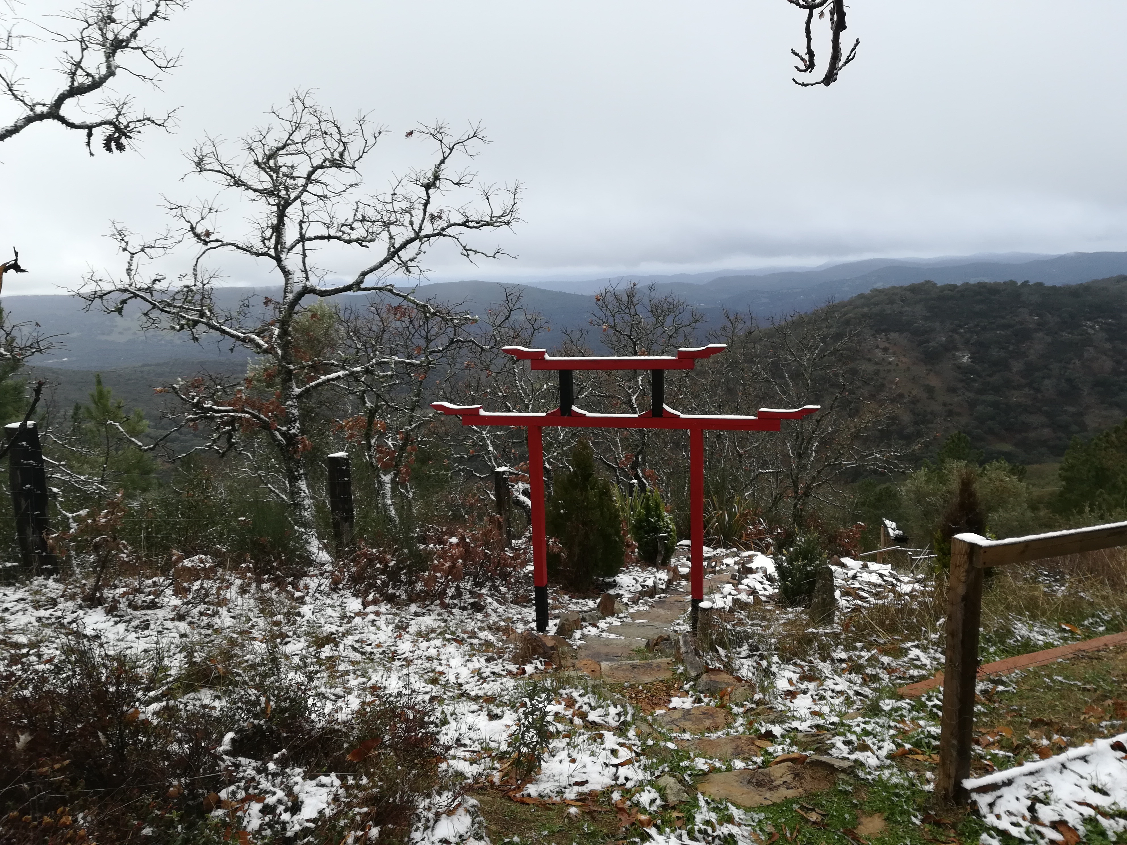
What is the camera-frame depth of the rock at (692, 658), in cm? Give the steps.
Edge pixels: (678, 633), (699, 677)
Physical size across the line of sight ≈ 38.7 cm
Apparent size = √((699 - 678)² + (677 - 633)²) = 49 px
Focal length ≈ 640 px
Distance = focal length · physical size / apparent size = 640 · 38.7 / 49 = 505.5 cm
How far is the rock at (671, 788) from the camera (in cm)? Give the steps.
Edge pixels: (662, 776), (681, 802)
Physical size across the line of sight ≈ 16.6 cm
Apparent size = √((681 - 662)² + (802 - 776)²) = 32 px
Distance = focal length · physical size / apparent size = 640 · 16.6 / 32 = 332.0 cm
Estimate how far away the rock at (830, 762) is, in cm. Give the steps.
Edge pixels: (807, 760), (853, 766)
Physical size across the line of sight ≈ 24.5 cm
Apparent size = √((853 - 807)² + (766 - 760)²) = 46 px
Distance = focal length · physical size / apparent size = 640 · 24.5 / 46 = 340.9 cm
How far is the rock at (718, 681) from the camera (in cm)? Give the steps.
Edge pixels: (697, 689), (730, 674)
Physical size across the line of sight ≈ 27.1 cm
Apparent size = √((730 - 697)² + (689 - 674)²) = 36 px
Distance = focal length · physical size / apparent size = 640 · 27.1 / 36 = 481.8 cm
